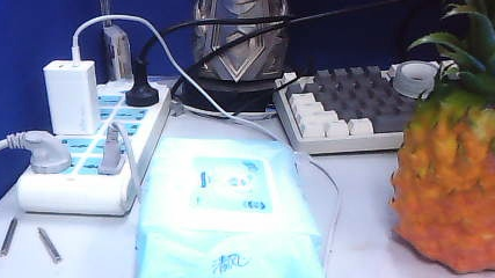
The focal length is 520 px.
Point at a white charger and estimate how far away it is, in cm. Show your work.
Pixel: (71, 97)
Opposite edges: (68, 60), (77, 135)
Span in pixels = sqrt((77 - 68)^2 + (135 - 60)^2) = 76 px
True span: about 7.5 cm
Depth = focal length * true span / span in pixels = 520 * 7.5 / 76 = 51.3 cm
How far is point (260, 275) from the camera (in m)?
0.329
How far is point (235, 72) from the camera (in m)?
0.659
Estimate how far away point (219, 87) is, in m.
0.654
